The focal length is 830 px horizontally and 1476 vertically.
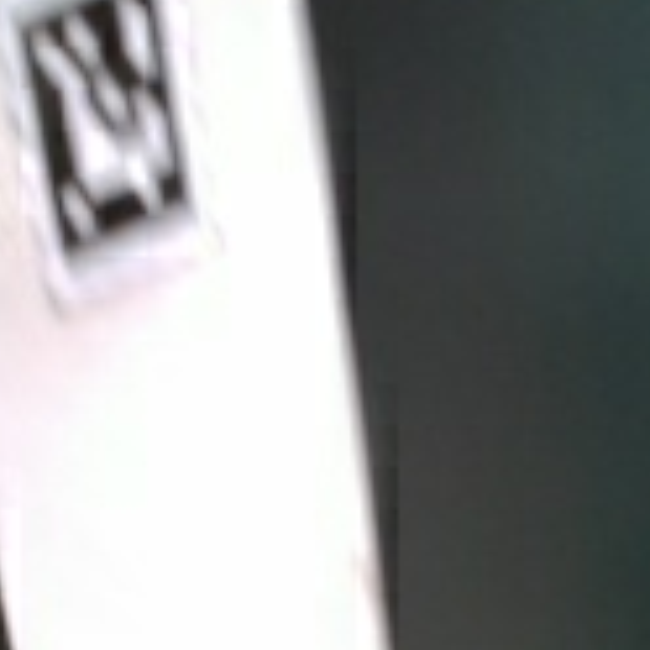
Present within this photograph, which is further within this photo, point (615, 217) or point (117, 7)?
point (615, 217)

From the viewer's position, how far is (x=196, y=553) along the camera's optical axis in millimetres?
124

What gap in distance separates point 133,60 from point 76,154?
0.037 ft

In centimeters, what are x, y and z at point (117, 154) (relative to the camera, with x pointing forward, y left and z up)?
(11.6, 2.9, 1.4)

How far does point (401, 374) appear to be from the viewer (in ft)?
0.52

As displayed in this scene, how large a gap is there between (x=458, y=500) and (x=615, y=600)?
3.3 centimetres

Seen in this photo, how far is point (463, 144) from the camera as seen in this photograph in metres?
0.15

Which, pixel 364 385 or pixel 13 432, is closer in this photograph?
pixel 13 432

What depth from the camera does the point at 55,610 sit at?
12.4 centimetres

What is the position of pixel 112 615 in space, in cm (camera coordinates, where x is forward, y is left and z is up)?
(12.5, 3.3, -2.5)

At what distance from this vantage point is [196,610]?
126 millimetres

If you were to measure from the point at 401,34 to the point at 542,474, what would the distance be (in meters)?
0.05

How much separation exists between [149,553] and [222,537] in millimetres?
11

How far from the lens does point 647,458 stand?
0.16 meters

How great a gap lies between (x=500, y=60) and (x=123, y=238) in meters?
0.07

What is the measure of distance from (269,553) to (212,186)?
3.3 centimetres

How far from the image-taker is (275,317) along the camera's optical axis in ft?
0.40

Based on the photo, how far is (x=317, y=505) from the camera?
0.12m

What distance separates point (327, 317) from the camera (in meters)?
0.12

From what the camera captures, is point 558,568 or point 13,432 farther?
point 558,568

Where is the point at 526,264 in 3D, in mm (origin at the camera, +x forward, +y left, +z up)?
(156, -36, 6)
